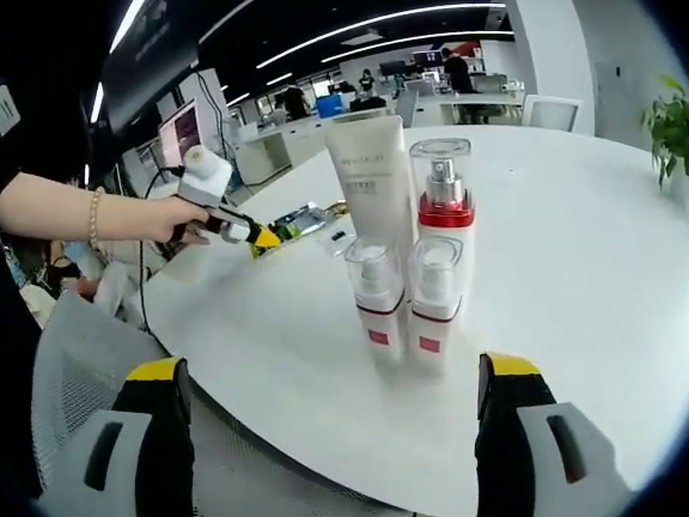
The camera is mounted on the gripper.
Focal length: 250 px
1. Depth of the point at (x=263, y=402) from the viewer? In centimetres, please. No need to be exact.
20 cm.
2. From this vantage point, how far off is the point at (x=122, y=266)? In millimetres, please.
1232 mm.
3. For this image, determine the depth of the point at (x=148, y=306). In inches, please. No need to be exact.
15 in.
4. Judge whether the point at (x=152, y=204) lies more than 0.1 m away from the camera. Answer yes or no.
Yes.
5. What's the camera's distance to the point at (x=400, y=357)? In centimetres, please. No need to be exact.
19 cm.
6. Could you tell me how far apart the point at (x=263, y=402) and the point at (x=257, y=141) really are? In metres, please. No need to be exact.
3.82 m.
